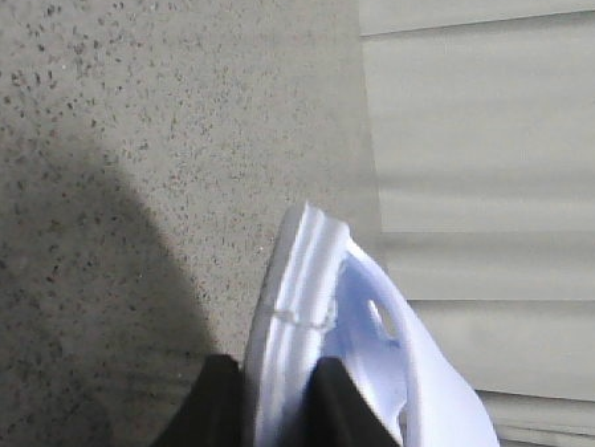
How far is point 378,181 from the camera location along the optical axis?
0.71 m

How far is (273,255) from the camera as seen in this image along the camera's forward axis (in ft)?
0.37

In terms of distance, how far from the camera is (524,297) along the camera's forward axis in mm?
797

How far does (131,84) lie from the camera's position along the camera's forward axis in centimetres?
22.7

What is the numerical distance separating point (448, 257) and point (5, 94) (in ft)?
2.22

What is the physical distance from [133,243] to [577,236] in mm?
623

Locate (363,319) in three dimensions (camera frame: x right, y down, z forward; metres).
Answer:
(0.017, 0.025, 0.173)

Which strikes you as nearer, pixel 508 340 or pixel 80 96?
pixel 80 96

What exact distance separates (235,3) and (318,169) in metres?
0.18

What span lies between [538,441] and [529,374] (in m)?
0.17

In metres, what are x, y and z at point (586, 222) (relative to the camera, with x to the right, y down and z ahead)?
(0.304, -0.002, 0.705)

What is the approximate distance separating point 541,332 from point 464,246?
0.18 m

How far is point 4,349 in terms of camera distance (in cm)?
17.1

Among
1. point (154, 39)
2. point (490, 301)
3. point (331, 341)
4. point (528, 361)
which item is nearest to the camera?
point (331, 341)

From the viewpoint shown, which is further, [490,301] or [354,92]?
[490,301]

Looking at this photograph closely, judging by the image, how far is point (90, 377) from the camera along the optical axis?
8.25 inches

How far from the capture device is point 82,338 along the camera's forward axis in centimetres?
20.5

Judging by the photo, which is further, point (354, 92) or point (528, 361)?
point (528, 361)

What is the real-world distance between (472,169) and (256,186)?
1.315ft

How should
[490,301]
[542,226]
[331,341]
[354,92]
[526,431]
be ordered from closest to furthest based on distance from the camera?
[331,341]
[354,92]
[542,226]
[490,301]
[526,431]

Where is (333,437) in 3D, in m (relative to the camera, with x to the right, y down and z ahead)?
(0.005, 0.028, 0.087)

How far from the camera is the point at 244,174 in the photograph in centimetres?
33.4

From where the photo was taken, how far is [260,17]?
13.73 inches
